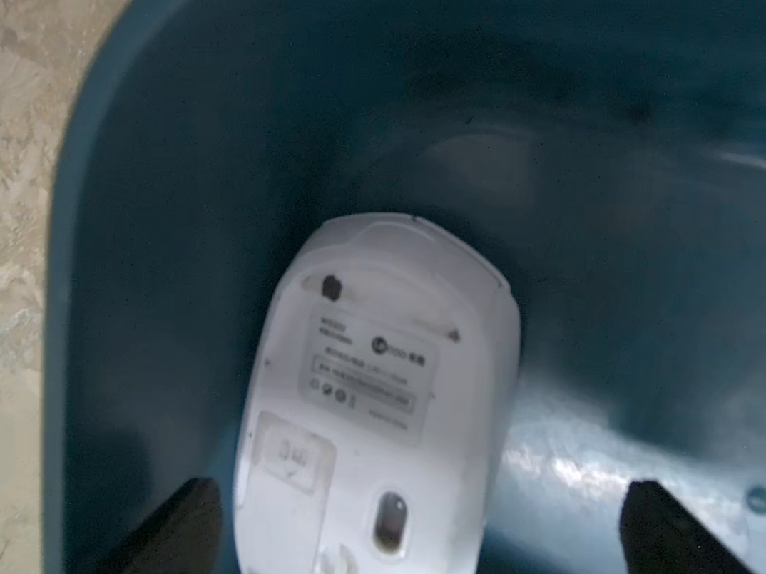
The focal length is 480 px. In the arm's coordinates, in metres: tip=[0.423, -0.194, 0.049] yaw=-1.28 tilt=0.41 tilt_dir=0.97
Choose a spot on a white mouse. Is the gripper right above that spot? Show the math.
White mouse: pixel (379, 431)
Going straight down, the gripper lands at: (427, 503)
Gap right in the image: about -0.008 m
Gap up in the image: about 0.016 m
Image right, in the arm's axes = (cos(yaw), sin(yaw)) = (cos(-1.28), sin(-1.28)) = (0.287, -0.958)
Image up, in the arm's axes = (-sin(yaw), cos(yaw)) = (0.958, 0.287)
Move = gap right * image right + gap up * image up = -0.008 * (0.287, -0.958) + 0.016 * (0.958, 0.287) = (0.013, 0.012) m
Target = tip + move = (0.423, -0.194) + (0.013, 0.012) = (0.436, -0.182) m
Distance to move = sqrt(0.013^2 + 0.012^2) = 0.018 m
Lined up (within 0.02 m)? 0.018 < 0.02, so yes
